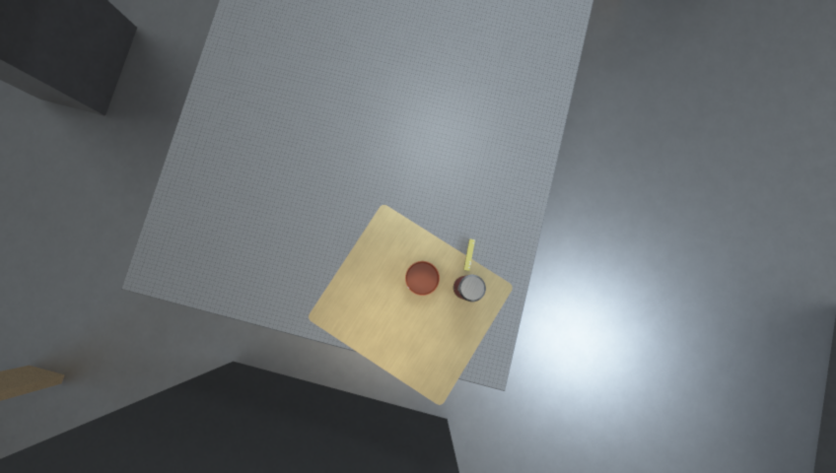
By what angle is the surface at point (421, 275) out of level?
0°.
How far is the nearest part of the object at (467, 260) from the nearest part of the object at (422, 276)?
2.3 inches.
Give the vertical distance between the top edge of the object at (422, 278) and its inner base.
1.4 inches.
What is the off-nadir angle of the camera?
7°.
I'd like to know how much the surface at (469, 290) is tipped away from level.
0°.
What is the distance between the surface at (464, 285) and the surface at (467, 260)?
5.2 inches.
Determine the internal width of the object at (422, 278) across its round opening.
2.8 inches.
